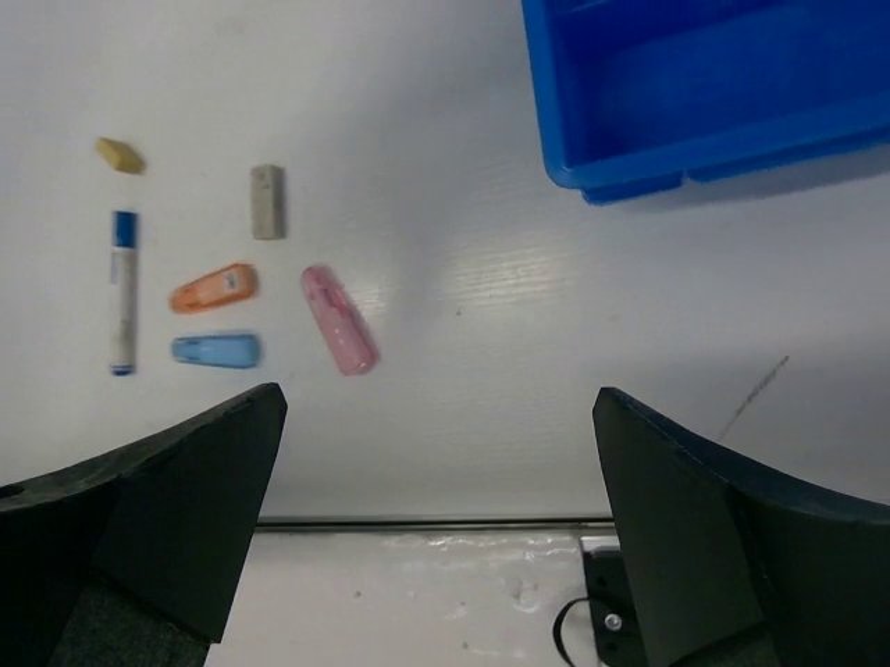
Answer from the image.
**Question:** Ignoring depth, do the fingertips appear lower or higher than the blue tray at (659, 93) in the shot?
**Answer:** Lower.

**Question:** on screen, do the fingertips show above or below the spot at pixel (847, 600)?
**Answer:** Above.

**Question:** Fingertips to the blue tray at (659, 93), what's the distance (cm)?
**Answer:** 25.1cm.

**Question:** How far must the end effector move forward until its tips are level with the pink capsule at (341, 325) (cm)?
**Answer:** 17.3cm.

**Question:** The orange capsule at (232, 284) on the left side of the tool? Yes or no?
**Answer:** Yes.

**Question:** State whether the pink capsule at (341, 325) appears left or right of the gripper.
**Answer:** Left.

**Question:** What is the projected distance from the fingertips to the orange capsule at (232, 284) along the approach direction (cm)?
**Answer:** 21.3cm.

